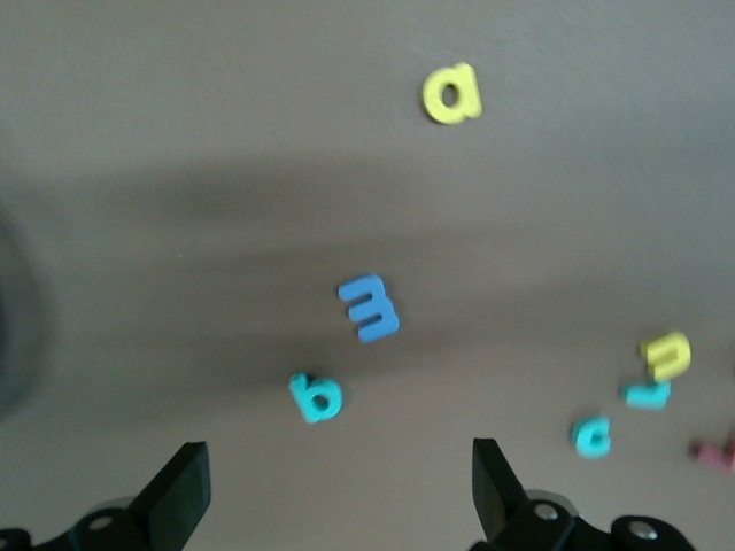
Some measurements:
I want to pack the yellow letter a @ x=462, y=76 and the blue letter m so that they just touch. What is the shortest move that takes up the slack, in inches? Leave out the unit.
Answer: 3
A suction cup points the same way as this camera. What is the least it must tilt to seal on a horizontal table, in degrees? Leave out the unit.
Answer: 19
